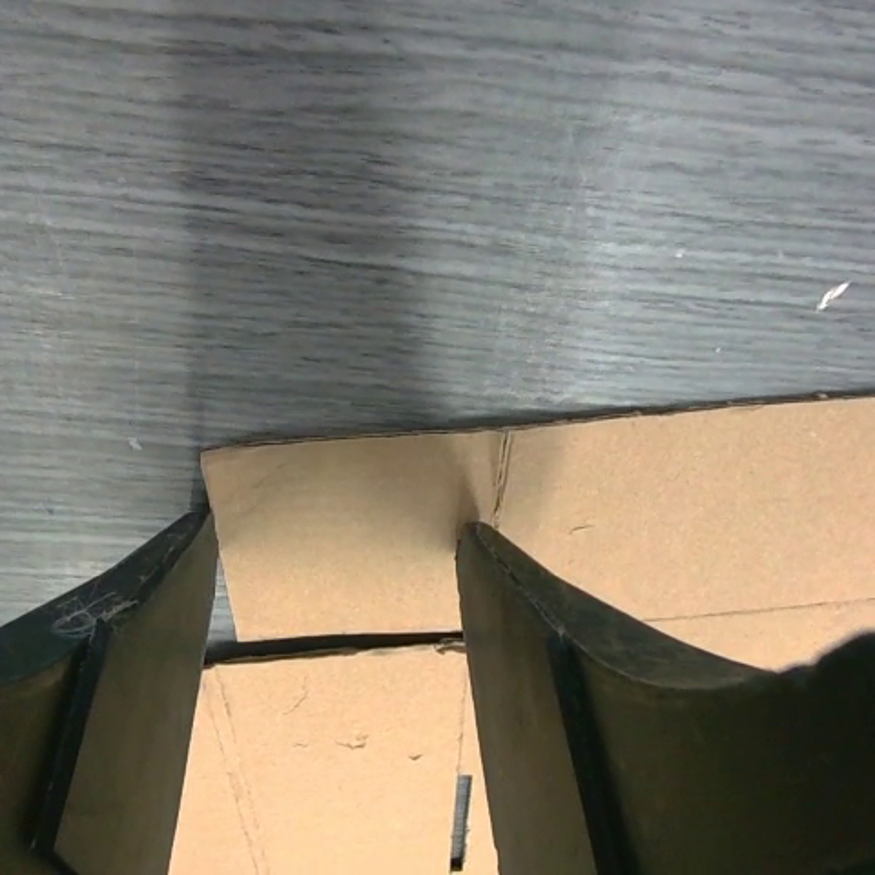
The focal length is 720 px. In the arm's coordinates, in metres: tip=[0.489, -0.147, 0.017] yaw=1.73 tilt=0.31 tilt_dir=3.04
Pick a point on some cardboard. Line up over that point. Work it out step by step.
Cardboard: at (750, 529)
Spot straight below the gripper: (329, 522)
Error right in the picture ≈ 0.091 m
Error up in the picture ≈ -0.002 m
Picture right, in the arm's axes = (cos(yaw), sin(yaw)) = (cos(1.73), sin(1.73)) = (-0.159, 0.987)
Picture up, in the arm's axes = (-sin(yaw), cos(yaw)) = (-0.987, -0.159)
Move = error right * picture right + error up * picture up = 0.091 * (-0.159, 0.987) + (-0.002) * (-0.987, -0.159) = (-0.012, 0.090) m
Target = tip + move = (0.489, -0.147) + (-0.012, 0.090) = (0.477, -0.057) m
Distance to move = sqrt((-0.012)^2 + 0.090^2) = 0.091 m
Lined up before moving (within 0.02 m)? 0.091 >= 0.02, so no
